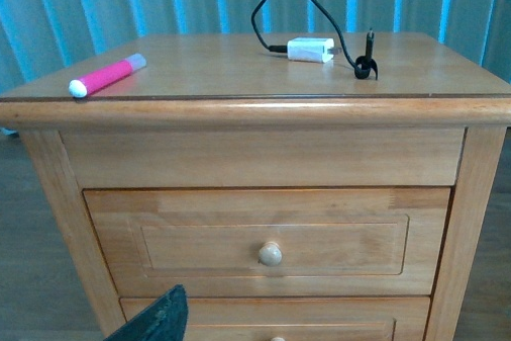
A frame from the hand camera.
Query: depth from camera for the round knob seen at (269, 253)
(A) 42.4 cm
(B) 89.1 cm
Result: A
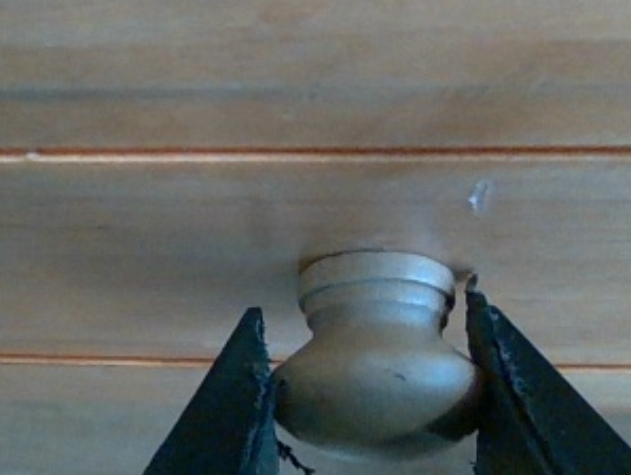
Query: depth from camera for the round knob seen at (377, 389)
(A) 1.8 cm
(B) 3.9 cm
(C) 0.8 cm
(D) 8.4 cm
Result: D
